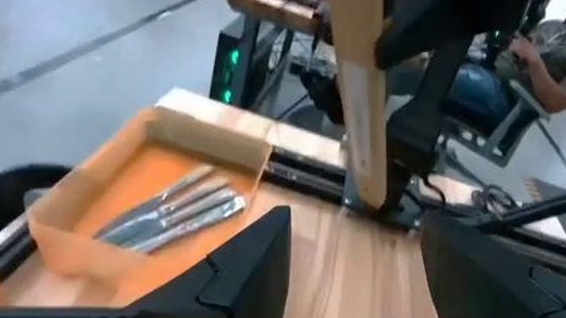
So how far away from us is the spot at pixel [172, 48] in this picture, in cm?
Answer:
Approximately 301.4 cm.
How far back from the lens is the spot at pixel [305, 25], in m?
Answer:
Somewhere near 1.532 m.
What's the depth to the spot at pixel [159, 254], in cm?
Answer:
The depth is 46.5 cm.
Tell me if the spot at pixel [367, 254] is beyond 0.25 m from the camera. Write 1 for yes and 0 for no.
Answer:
1
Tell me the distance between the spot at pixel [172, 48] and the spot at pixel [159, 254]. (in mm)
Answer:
~2779 mm
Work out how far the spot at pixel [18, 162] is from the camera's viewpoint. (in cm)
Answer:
It's roughly 175.4 cm from the lens.
